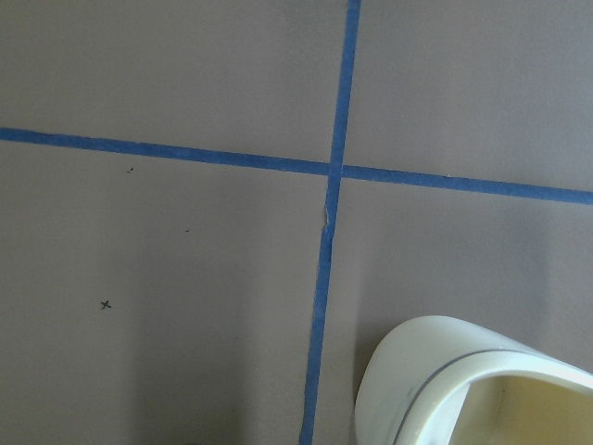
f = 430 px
The estimated distance from the surface at <548, 330> to the surface at <454, 17> is 10.2 in.
The distance from the camera to the surface at <254, 44> is 13.3 in.
The depth of the surface at <264, 422> is 13.1 in.
The surface at <1, 259> sits 13.2 in from the camera.
The camera is separated from the surface at <378, 276> by 13.2 in.
